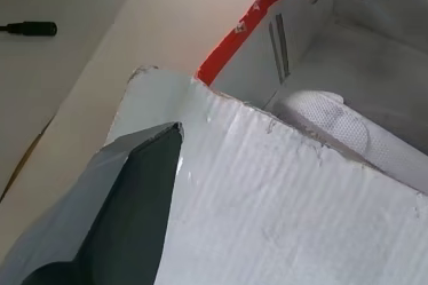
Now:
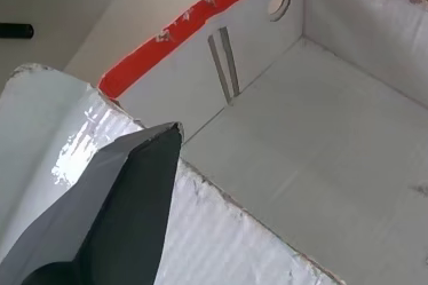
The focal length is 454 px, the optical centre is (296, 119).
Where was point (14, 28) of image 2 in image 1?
[39, 26]
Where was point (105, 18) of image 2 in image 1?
[123, 14]
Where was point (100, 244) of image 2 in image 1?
on the gripper
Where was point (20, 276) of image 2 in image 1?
on the gripper
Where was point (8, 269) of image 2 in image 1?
on the gripper
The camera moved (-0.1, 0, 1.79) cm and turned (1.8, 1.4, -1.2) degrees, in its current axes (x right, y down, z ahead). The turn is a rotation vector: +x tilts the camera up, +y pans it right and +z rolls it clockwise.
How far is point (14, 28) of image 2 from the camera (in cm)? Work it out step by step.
Match in image 1: (39, 26)
Lens distortion: too large to triangulate
Depth by eye ≈ 31.0 cm
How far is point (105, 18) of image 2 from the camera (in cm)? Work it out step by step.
Match in image 1: (123, 14)
Lens distortion: small
Corrected for the turn = (123, 14) rotated by (-1.8, -1.4, 1.2) degrees = (114, 24)
Shift in x = 114 − 105 = 9 px, too small to triangulate
Depth by eye ≈ 32.7 cm
